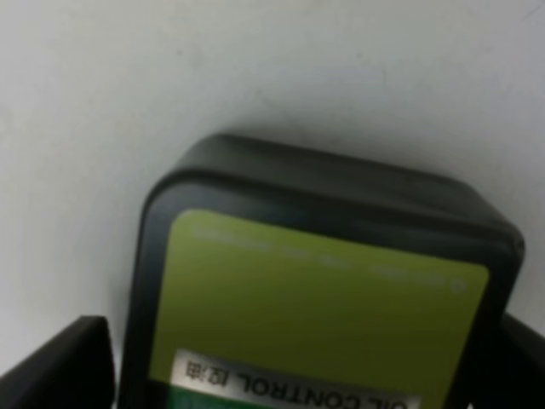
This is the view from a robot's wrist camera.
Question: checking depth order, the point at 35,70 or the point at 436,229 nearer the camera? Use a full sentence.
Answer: Depth-wise, of the point at 35,70 and the point at 436,229, the nearer is the point at 436,229.

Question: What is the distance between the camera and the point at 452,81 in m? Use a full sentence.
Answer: The z-distance from the camera to the point at 452,81 is 0.115 metres.

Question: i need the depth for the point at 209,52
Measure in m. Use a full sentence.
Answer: The point at 209,52 is at a depth of 0.114 metres.

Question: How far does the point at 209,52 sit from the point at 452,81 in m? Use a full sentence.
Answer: The point at 452,81 and the point at 209,52 sit about 0.054 metres from each other.

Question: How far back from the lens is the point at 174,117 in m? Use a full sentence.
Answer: The point at 174,117 lies at roughly 0.118 metres from the camera.

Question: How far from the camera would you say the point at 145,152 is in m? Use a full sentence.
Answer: The point at 145,152 appears at a camera distance of 0.120 metres.

